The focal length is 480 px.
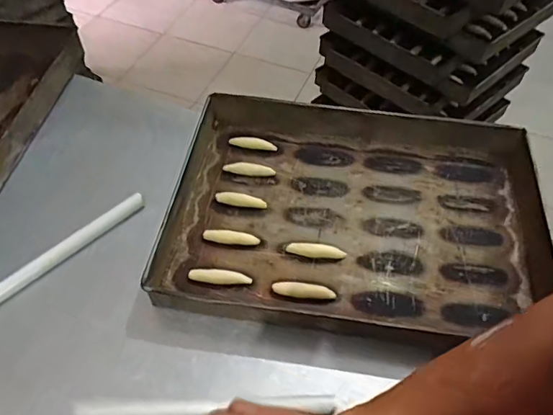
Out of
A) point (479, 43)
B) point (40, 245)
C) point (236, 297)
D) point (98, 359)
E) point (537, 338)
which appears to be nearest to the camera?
point (537, 338)

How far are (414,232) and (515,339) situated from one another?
30.3 centimetres

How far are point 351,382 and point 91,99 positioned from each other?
2.075 feet

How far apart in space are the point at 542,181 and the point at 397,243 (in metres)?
1.47

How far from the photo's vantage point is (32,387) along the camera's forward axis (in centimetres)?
54.2

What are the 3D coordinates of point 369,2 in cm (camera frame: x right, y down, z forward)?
(22.1, -48.9, 114.5)

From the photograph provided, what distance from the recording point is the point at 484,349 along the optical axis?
0.41 meters

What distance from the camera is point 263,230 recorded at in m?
0.69

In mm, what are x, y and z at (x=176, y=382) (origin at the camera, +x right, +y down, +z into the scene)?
(-115, 201, 551)

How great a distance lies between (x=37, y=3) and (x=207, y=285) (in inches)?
59.53

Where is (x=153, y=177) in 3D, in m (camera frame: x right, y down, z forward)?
(-0.197, -0.048, 0.764)

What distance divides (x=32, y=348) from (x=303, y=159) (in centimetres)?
45.9

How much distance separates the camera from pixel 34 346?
562 millimetres

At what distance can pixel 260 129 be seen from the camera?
79.9 cm

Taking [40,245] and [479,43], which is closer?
[40,245]

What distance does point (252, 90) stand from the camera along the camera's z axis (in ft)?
7.22

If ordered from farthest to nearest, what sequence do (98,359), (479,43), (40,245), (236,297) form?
(479,43) > (40,245) > (236,297) > (98,359)

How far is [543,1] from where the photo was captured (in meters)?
1.20

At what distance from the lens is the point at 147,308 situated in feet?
1.98

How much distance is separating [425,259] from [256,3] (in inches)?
81.76

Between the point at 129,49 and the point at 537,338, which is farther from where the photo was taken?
the point at 129,49

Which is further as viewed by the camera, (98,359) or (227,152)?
(227,152)

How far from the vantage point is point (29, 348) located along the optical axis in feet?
1.84
